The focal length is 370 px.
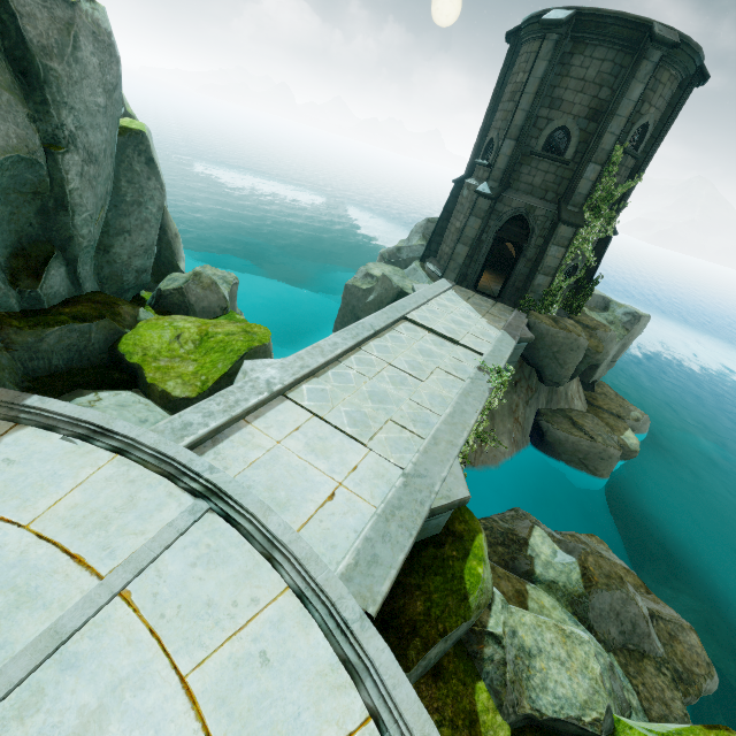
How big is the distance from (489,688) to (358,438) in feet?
14.5

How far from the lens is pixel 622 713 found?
720 cm

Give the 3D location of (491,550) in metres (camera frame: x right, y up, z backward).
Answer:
(3.28, -4.83, -9.76)

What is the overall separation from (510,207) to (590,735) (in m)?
15.7

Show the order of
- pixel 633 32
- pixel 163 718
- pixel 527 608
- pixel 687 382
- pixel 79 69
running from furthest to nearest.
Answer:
pixel 687 382
pixel 633 32
pixel 527 608
pixel 79 69
pixel 163 718

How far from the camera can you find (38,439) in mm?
5129

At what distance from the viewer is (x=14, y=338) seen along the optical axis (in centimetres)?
642

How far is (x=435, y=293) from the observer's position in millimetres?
14711

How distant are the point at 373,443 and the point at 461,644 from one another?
11.7ft

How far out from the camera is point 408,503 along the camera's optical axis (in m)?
5.70

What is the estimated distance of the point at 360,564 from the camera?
4.70 m

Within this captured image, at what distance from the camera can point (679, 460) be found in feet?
97.4

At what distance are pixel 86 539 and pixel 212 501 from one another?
4.47 ft

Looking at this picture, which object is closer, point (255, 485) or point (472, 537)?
point (255, 485)

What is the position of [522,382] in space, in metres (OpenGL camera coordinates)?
(6.86, -0.64, -16.31)

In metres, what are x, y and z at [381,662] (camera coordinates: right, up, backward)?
(0.14, -3.07, -3.83)

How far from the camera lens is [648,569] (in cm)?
2280

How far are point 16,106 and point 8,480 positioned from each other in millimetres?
5699

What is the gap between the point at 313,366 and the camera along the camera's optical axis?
8156 millimetres

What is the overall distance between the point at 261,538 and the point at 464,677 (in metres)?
4.06

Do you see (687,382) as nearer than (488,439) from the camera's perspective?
No

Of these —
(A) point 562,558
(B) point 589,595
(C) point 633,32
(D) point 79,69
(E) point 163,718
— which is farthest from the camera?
(C) point 633,32

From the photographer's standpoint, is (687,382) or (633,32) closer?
(633,32)
